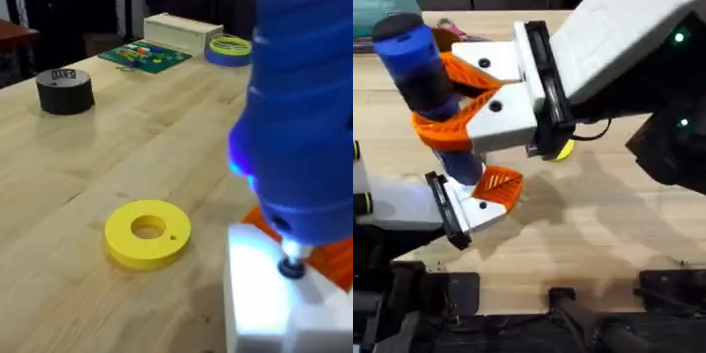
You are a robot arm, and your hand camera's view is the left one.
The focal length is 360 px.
<question>distance from camera to the black tape roll seen at (64, 90)? Use cm. Roughly is fine. Just the number.</question>
<answer>56</answer>
<question>How broad is the black tape roll seen at (64, 90)? Use cm. Roughly is fine. Just the number.</question>
<answer>8</answer>
